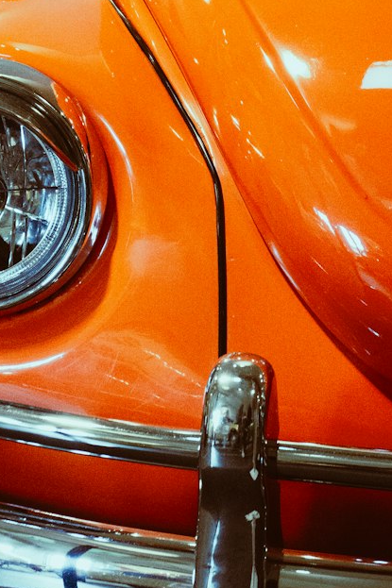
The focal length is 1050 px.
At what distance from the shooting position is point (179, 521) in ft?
3.32

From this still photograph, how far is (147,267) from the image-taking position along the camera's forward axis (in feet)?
3.30

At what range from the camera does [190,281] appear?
3.27 feet

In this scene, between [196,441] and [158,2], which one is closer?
[196,441]

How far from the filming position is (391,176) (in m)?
0.96

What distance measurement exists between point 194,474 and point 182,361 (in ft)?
0.34

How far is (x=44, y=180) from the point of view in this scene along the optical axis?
3.28ft

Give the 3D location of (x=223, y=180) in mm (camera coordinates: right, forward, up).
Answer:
(26, 1009, 109)

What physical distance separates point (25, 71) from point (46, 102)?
0.14ft

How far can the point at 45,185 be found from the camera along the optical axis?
1001 millimetres

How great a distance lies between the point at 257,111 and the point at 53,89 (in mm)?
200

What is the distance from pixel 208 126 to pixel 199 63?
0.07m

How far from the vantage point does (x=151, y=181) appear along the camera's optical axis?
40.0 inches

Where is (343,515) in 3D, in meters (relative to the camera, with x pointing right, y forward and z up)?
(0.13, 0.98, -0.19)

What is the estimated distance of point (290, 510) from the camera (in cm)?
97

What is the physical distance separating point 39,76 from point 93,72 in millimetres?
62

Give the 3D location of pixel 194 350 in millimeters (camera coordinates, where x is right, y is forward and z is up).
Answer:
(-2, 993, -51)

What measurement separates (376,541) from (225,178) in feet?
1.15

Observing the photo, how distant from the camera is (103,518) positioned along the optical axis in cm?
102
